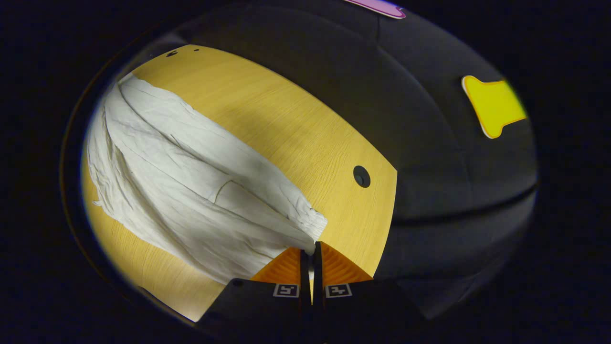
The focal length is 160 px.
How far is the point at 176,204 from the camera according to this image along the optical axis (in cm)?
13.6

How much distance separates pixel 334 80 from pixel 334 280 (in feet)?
1.384

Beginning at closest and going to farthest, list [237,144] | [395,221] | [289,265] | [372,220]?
1. [289,265]
2. [237,144]
3. [372,220]
4. [395,221]

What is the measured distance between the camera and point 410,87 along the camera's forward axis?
0.705 ft

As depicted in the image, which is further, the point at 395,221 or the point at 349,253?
the point at 395,221

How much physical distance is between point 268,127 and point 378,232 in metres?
0.332

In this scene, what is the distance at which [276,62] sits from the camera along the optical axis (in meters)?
0.323

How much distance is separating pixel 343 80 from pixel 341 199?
1.037ft

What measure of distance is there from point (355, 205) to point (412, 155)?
0.266 meters

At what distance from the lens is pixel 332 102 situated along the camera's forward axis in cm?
37.0

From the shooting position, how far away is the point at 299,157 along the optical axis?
0.265 meters

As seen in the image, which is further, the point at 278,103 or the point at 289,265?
the point at 278,103

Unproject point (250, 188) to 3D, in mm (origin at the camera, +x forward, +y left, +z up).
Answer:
(184, 70, -19)

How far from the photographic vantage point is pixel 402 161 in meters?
0.410

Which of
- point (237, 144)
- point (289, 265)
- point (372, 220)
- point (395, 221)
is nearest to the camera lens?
point (289, 265)

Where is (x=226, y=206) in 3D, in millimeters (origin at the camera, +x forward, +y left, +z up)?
(157, 92, -40)

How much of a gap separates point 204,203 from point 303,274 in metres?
0.141

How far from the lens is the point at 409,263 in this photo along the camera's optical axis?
361mm

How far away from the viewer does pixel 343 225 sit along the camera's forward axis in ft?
0.821

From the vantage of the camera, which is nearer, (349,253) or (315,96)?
(349,253)

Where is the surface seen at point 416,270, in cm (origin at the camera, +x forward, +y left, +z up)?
(32.3, -37.4, -36.6)

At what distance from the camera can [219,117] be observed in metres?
0.217

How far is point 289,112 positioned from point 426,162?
0.414 meters
